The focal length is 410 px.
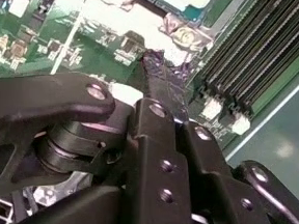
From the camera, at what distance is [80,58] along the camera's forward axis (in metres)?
0.23

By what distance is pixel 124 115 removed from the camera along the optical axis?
0.12 m

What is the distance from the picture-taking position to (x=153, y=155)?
0.313ft

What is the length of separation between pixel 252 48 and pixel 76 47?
95mm

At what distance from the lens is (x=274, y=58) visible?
22.9 centimetres

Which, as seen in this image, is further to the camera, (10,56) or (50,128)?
(10,56)

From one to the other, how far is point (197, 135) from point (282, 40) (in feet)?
0.39

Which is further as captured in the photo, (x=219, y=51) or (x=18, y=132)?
(x=219, y=51)

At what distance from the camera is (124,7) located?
0.21m

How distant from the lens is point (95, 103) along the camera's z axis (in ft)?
0.36

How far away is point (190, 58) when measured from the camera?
0.22 meters

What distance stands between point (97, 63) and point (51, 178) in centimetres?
13.2

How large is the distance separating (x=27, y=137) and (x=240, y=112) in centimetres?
16.0

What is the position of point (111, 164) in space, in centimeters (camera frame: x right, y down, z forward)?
(-1.1, 1.5, 11.7)

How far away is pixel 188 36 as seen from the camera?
0.709ft

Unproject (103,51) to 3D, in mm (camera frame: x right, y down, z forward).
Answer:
(-26, -33, 227)

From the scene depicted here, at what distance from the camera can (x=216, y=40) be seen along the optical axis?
22.3 centimetres

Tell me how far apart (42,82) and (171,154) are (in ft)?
0.12

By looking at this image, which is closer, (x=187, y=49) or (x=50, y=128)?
(x=50, y=128)

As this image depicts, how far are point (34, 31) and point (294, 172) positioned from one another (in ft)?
0.50

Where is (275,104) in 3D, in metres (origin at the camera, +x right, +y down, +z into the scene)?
(0.072, -0.004, 0.241)
